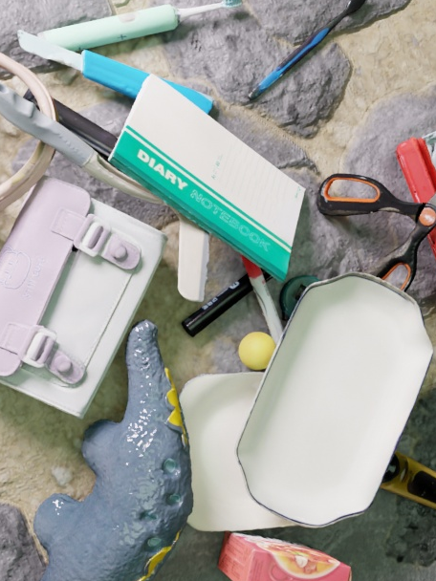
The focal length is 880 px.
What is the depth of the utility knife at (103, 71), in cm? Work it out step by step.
Edges: (18, 39), (210, 111)
Physical span across the view ≈ 21.0 cm
Apparent span = √((210 - 18)² + (111 - 39)²) = 205 px
Distance from the camera = focal length × physical span / apparent span = 880 × 21.0 / 205 = 90.1 cm
